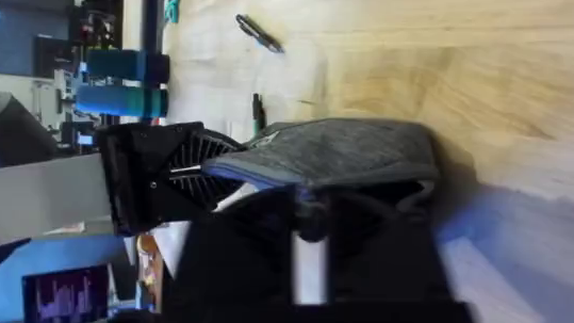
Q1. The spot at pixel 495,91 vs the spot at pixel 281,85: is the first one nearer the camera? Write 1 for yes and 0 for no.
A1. 1

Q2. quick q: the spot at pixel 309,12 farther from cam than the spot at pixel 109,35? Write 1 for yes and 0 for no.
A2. 0

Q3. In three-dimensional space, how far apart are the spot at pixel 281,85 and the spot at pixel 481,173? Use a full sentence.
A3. The direct distance between the spot at pixel 281,85 and the spot at pixel 481,173 works out to 262 millimeters.

